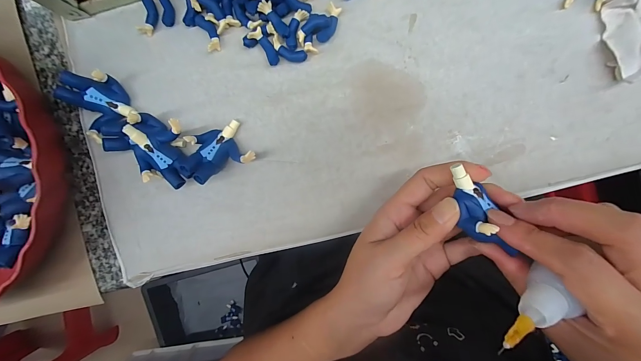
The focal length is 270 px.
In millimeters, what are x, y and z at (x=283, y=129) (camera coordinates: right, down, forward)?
(-31, -43, 229)

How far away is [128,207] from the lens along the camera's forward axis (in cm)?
24.1

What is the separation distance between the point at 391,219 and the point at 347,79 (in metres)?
0.119

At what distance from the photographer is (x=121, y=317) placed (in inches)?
42.22

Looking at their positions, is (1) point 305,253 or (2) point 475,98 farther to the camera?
(1) point 305,253

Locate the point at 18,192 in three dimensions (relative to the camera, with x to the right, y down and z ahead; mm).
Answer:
(-244, 10, 221)

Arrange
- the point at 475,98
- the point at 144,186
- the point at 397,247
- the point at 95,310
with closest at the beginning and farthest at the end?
the point at 397,247
the point at 475,98
the point at 144,186
the point at 95,310

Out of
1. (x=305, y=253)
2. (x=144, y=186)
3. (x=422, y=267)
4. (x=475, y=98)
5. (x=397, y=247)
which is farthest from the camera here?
(x=305, y=253)

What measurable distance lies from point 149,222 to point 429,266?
0.771ft

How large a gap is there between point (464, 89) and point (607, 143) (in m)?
0.116

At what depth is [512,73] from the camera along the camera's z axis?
213 millimetres

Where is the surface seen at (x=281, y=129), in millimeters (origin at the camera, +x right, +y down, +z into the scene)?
(-33, -43, 229)

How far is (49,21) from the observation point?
0.232 m

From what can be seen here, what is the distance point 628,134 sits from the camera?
21.0 cm

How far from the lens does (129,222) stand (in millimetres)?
242

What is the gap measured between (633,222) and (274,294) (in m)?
0.321

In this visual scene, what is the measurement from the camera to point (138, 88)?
236 mm

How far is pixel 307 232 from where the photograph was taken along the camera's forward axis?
235mm

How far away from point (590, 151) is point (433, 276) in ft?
0.519

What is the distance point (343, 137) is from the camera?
0.225 m

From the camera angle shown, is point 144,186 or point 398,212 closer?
point 398,212

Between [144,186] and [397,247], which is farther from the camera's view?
[144,186]

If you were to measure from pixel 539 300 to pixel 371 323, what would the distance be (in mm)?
90
